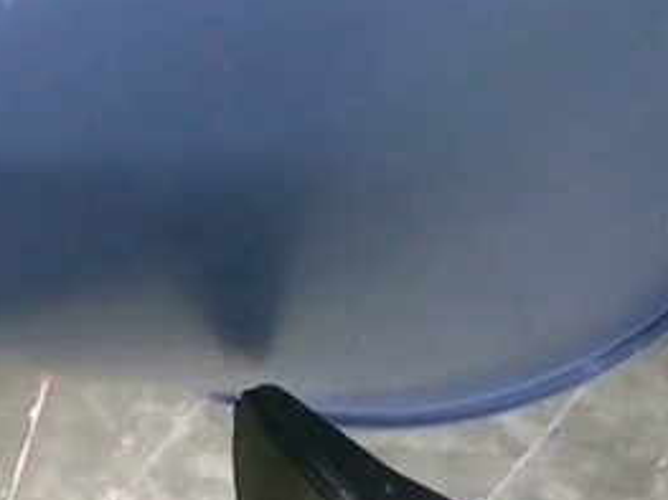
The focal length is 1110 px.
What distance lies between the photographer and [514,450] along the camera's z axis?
31.5 cm

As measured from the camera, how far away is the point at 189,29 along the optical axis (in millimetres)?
86

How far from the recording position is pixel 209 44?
88 mm

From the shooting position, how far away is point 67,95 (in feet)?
0.28

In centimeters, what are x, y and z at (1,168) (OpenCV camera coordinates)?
(-2.8, -0.7, 8.9)

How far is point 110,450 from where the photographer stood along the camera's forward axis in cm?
33.9

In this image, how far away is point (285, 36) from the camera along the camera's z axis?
9.2 cm

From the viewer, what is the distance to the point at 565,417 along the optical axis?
31.3 cm

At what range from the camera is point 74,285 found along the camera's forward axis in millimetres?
112

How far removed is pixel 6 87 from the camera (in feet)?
0.27
